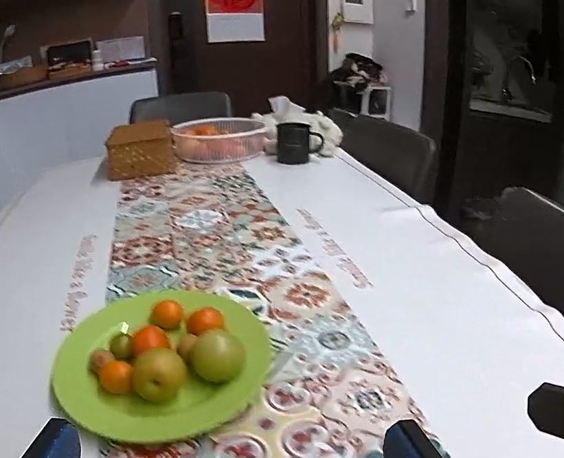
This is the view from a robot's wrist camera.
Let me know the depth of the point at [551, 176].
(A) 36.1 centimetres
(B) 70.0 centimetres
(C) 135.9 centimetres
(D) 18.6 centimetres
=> (C)
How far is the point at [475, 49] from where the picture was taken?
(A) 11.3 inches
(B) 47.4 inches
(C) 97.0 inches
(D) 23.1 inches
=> (C)
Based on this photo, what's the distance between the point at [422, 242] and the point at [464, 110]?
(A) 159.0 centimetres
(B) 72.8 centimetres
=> (A)
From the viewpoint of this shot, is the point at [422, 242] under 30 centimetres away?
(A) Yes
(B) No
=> (B)
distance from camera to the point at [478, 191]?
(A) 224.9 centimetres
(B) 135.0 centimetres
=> (A)
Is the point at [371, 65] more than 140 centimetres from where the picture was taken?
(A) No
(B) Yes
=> (B)
